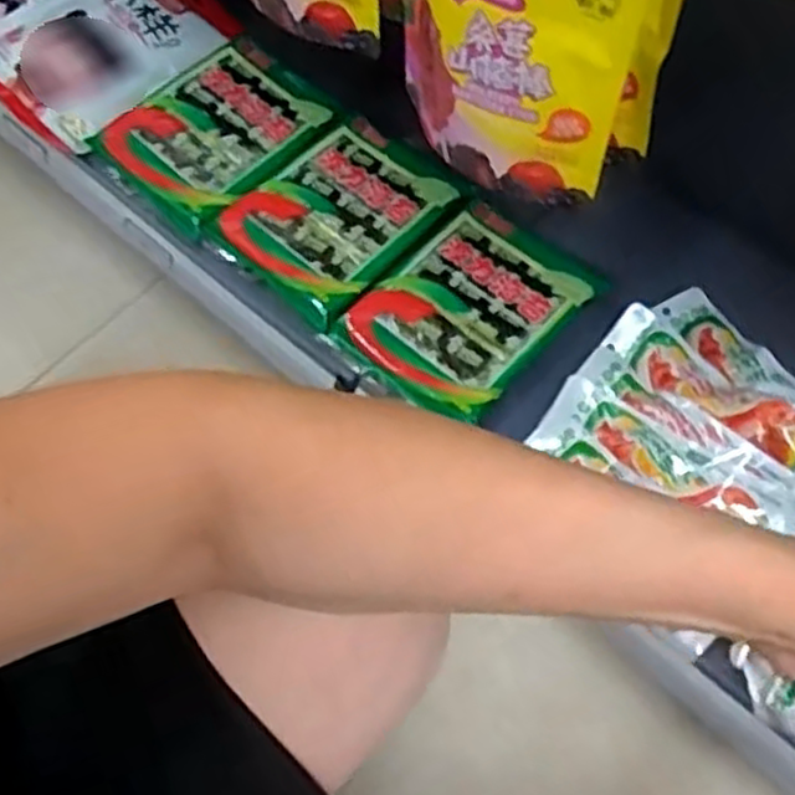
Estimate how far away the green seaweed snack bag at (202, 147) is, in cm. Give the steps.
Opposite edges: (139, 191), (291, 74)
True span ≈ 16.6 cm
Span in the image = √((291 - 139)² + (191 - 74)²) = 192 px
Focal length ≈ 900 px
Depth = focal length × true span / span in the image = 900 × 16.6 / 192 = 77.8 cm
